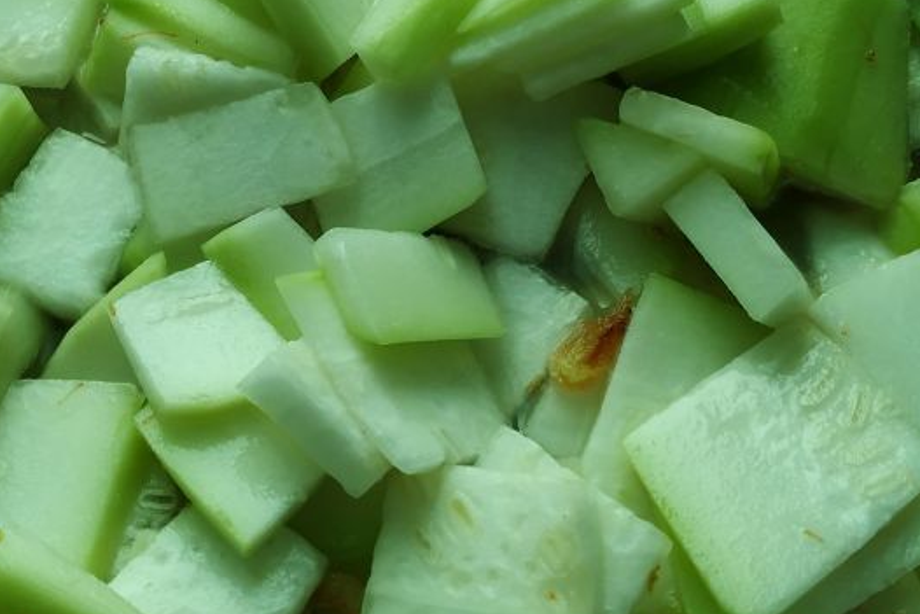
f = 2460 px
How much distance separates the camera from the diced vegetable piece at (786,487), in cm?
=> 33.5 cm
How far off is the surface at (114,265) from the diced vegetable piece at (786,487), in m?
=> 0.105 m
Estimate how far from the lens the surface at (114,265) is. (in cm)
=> 36.8 cm
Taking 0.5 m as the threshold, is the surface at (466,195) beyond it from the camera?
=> Nope
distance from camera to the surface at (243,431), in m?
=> 0.346 m
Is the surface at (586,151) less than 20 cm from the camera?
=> Nope
